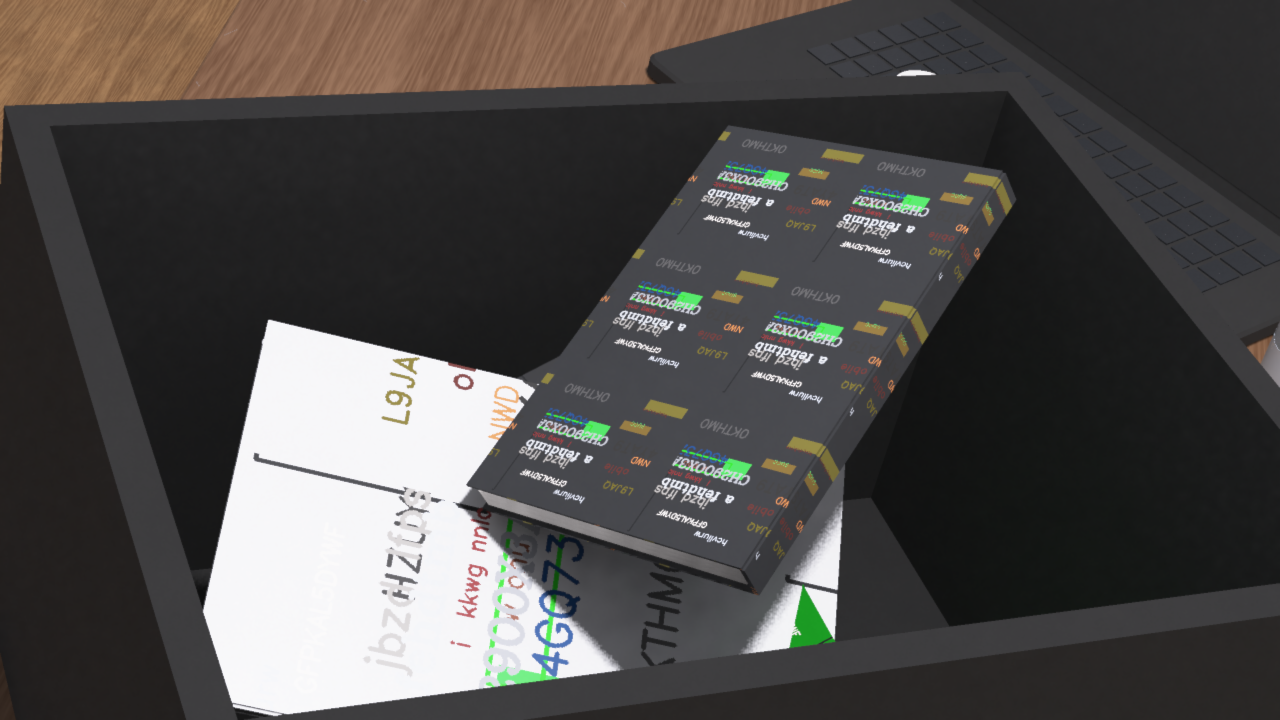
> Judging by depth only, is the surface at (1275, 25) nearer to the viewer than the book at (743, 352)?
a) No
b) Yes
a
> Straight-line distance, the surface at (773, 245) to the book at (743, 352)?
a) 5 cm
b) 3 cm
a
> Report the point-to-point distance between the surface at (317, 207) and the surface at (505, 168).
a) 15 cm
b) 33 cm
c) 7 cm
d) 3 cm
c
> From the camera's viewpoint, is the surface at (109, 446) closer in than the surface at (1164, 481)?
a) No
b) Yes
b
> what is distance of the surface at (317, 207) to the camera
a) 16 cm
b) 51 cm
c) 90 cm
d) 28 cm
c
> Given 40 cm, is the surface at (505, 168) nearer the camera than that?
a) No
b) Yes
a
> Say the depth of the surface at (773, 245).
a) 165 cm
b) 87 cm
b
